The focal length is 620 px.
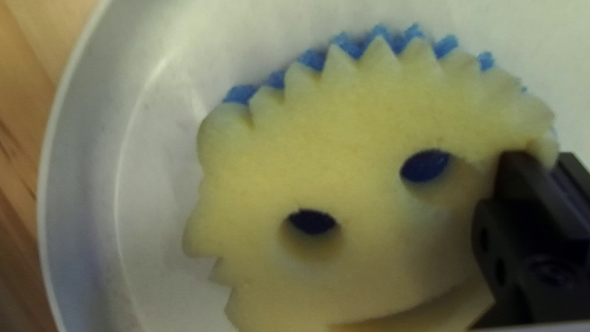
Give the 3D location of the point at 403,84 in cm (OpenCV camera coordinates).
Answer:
(2.5, -1.9, 14.5)

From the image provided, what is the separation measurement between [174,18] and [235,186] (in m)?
0.057

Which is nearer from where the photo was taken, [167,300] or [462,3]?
[462,3]

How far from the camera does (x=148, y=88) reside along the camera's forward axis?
0.190m

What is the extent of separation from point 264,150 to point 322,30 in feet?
0.162

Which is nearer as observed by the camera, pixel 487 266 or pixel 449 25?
pixel 487 266

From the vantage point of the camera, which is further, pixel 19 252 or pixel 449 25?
pixel 19 252

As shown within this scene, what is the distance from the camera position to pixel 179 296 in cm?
21.4

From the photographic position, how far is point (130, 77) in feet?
0.609

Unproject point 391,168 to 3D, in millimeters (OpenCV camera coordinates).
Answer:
(24, 1, 154)

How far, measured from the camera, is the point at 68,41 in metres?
0.189

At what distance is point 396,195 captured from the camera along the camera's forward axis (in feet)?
0.513

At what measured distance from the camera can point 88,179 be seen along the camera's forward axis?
19.3 centimetres

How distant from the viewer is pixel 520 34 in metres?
0.183

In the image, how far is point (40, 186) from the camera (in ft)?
0.579

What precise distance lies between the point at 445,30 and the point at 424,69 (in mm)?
46

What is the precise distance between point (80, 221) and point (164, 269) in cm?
3.3

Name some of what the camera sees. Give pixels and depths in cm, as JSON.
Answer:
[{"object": "white plate", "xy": [83, 179], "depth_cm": 19.1}, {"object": "yellow smiley sponge", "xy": [365, 248], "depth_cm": 16.3}]
